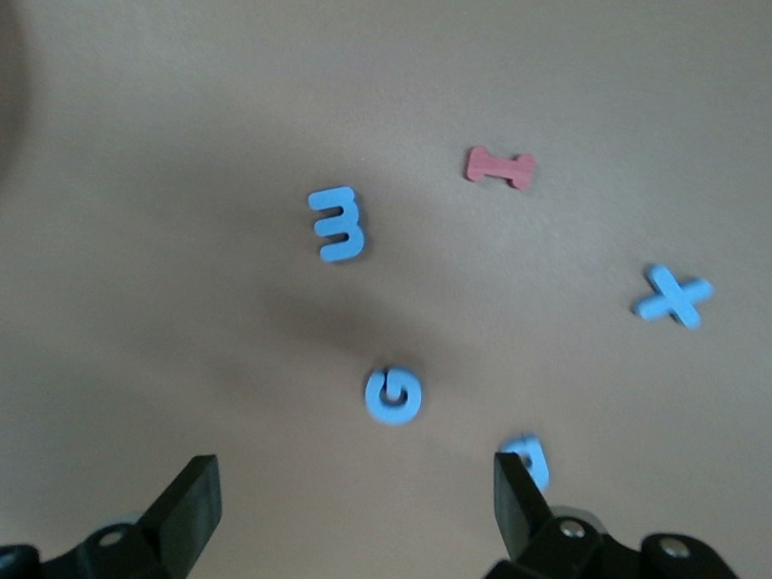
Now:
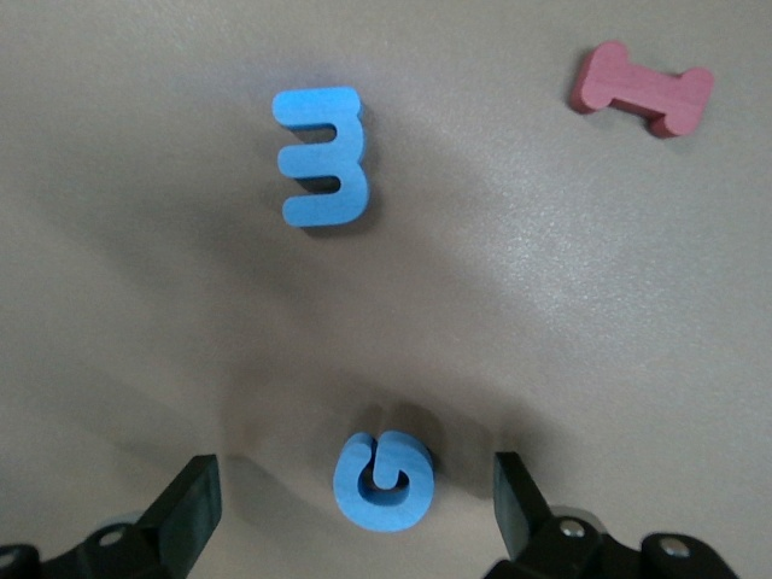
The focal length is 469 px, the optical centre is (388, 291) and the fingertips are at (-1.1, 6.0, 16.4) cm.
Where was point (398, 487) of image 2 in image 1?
[401, 399]
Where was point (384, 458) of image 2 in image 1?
[392, 382]
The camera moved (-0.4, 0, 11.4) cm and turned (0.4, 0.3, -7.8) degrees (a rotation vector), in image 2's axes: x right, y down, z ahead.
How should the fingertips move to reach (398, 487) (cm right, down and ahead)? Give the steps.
Same point in image 1: (401, 399)
Lens distortion: small
With the camera's turn undone = (401, 399) rotated by (-0.4, -0.3, 7.8) degrees = (384, 403)
Disparity in y = 403 − 487 = -84 px
Pixels from centre = 403 − 291 = 112 px
Depth = (focal length × move down − pixels from centre × move ahead) / disparity = (469 × 0 − 112 × 11.4) / (-84) = (0 − 1276.8) / (-84) = -1276.8 / (-84) = 15.2 cm
Right of the camera = (x − centre x) × depth / focal length = (398 − 388) × 15.2 / 469 = 0.3 cm
Down from the camera = (y − centre y) × depth / focal length = (487 − 291) × 15.2 / 469 = 6.4 cm
From the fingertips = (right, down, depth) − fingertips = (0.3, 6.4, 15.2) − (-1.1, 6.0, 16.4) = (1.4, 0.4, -1.2) cm
Between the fingers? yes
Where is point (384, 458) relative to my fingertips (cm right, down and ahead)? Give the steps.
Same point in image 1: (392, 382)
Lens distortion: small
With the camera's turn undone = (392, 382) rotated by (-0.4, -0.3, 7.8) degrees = (377, 385)
Disparity in y = 385 − 458 = -73 px
Pixels from centre = 385 − 291 = 94 px
Depth = (focal length × move down − pixels from centre × move ahead) / disparity = (469 × 0 − 94 × 11.4) / (-73) = (0 − 1071.6) / (-73) = -1071.6 / (-73) = 14.7 cm
Right of the camera = (x − centre x) × depth / focal length = (384 − 388) × 14.7 / 469 = -0.1 cm
Down from the camera = (y − centre y) × depth / focal length = (458 − 291) × 14.7 / 469 = 5.2 cm
From the fingertips = (right, down, depth) − fingertips = (-0.1, 5.2, 14.7) − (-1.1, 6.0, 16.4) = (1.0, -0.8, -1.7) cm
Between the fingers? yes
